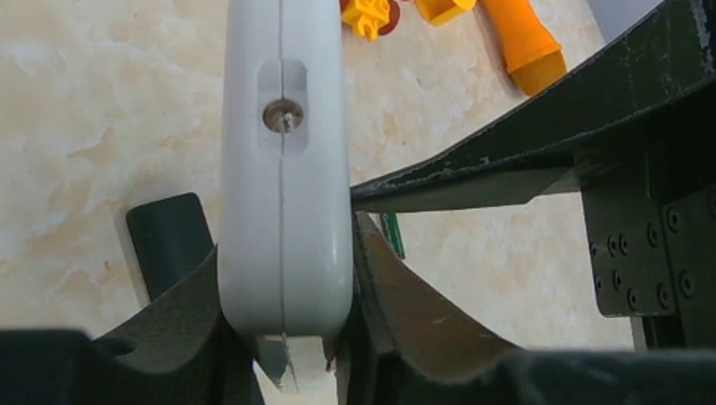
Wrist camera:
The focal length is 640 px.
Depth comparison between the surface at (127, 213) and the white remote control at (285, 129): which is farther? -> the surface at (127, 213)
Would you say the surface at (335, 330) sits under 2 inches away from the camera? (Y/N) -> N
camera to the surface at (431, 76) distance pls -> approximately 50.0 centimeters
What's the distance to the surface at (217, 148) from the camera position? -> approximately 34.5 centimeters
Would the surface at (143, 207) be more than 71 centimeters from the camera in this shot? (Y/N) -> N
